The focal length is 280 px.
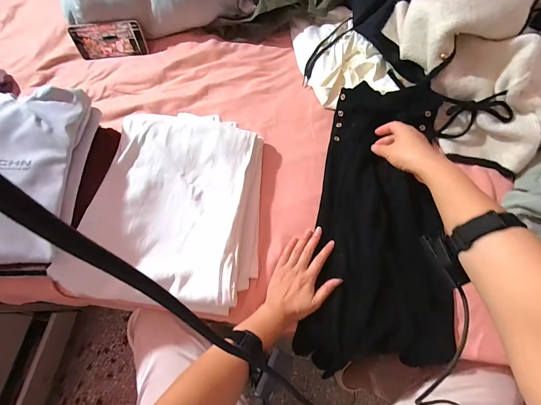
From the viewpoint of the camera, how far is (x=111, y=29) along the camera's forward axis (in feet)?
2.252

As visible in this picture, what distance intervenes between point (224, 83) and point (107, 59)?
0.342 meters

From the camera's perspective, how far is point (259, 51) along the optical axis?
0.703 metres

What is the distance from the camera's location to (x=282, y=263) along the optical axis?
50.6cm

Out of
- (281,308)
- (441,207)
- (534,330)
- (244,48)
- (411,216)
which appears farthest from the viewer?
(244,48)

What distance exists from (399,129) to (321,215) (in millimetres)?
200

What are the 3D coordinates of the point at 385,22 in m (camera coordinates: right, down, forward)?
(0.240, -0.376, 0.582)

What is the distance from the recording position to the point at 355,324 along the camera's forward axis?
1.539 feet

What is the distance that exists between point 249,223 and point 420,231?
31.5cm

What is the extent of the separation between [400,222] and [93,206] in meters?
0.539

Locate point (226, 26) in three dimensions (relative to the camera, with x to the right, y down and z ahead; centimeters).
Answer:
(-11.3, -45.2, 71.3)

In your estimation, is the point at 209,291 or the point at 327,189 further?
the point at 327,189

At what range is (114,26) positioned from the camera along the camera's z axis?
683mm

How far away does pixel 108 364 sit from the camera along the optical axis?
95.6 cm

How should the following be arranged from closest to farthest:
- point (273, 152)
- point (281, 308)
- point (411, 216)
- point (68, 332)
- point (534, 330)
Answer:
point (534, 330) → point (281, 308) → point (411, 216) → point (273, 152) → point (68, 332)

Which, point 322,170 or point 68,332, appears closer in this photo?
point 322,170

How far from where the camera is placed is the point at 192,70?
69.5 centimetres

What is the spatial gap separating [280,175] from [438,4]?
40.9cm

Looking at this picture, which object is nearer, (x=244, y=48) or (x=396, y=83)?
(x=396, y=83)

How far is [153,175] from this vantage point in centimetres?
51.4

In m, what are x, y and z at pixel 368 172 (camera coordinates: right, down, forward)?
(0.188, -0.058, 0.536)

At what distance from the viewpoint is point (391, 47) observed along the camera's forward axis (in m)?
0.577
